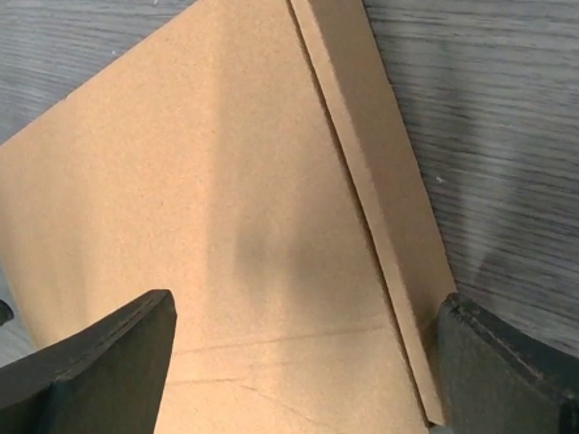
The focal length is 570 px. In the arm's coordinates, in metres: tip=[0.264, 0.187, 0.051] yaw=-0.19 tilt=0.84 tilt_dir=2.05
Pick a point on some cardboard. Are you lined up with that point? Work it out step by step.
Cardboard: pixel (214, 180)
Going straight down, the gripper lands at: (317, 294)
Offset right in the image ≈ -0.035 m
Offset up in the image ≈ 0.029 m
Image right, in the arm's axes = (cos(yaw), sin(yaw)) = (cos(-0.19), sin(-0.19)) = (0.982, -0.189)
Image up, in the arm's axes = (-sin(yaw), cos(yaw)) = (0.189, 0.982)
Move = offset right * image right + offset up * image up = -0.035 * (0.982, -0.189) + 0.029 * (0.189, 0.982) = (-0.029, 0.035) m
Target = tip + move = (0.264, 0.187) + (-0.029, 0.035) = (0.235, 0.222) m
Distance to move = sqrt((-0.029)^2 + 0.035^2) = 0.045 m
Lined up (within 0.02 m)? 0.045 >= 0.02, so no
